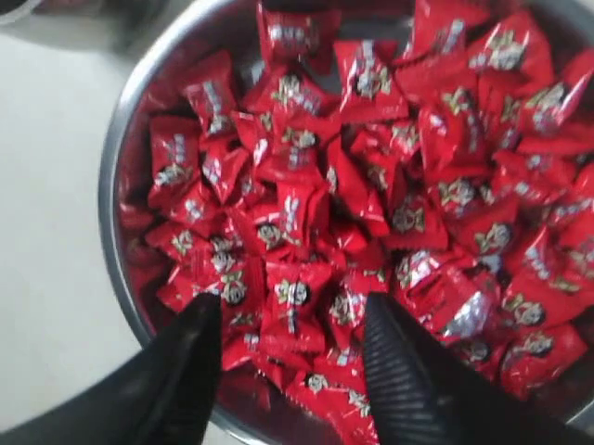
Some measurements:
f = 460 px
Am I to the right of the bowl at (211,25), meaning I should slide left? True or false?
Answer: True
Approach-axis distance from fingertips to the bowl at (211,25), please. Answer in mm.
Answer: 101
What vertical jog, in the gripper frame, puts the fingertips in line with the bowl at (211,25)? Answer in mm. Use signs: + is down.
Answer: -74
